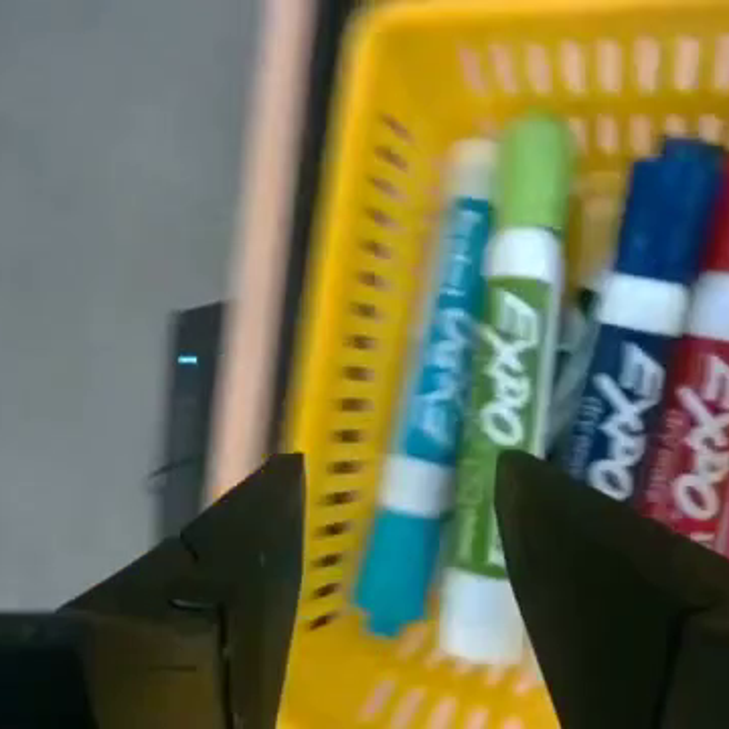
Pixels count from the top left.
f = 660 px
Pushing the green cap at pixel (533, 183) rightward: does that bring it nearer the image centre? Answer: no
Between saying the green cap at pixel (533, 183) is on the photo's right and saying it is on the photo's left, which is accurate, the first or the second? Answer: the first
